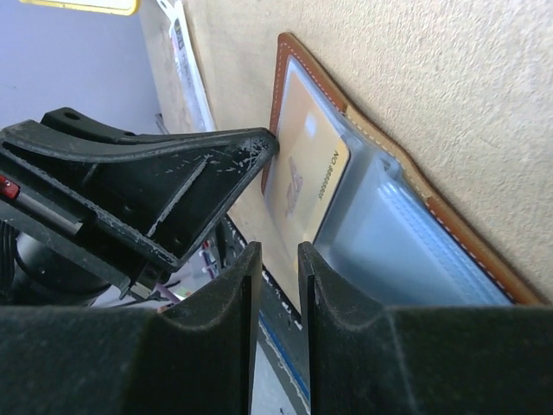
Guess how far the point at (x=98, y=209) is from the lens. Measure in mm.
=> 162
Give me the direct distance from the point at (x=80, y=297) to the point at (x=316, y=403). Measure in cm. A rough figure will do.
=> 16
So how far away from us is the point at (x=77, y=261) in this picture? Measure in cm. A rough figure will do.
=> 16
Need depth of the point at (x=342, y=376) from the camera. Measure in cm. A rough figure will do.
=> 6
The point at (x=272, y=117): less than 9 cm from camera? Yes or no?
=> No
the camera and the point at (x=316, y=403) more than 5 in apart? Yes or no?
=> No
